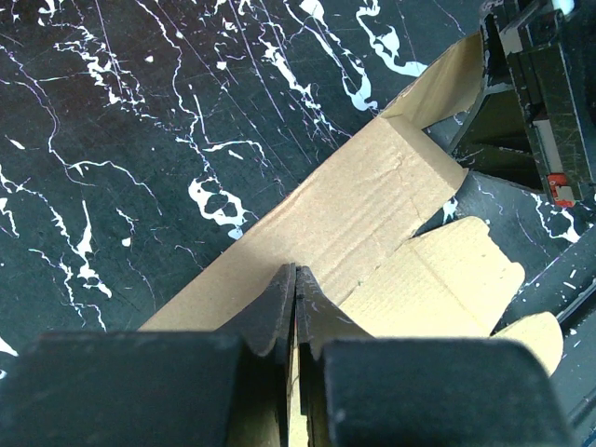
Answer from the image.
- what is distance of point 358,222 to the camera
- approximately 15.8 centimetres
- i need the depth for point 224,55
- approximately 25.2 centimetres
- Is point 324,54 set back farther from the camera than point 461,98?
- yep
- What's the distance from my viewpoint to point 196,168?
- approximately 24.3 centimetres
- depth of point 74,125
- approximately 23.8 centimetres
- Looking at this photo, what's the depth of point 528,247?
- approximately 26.0 centimetres
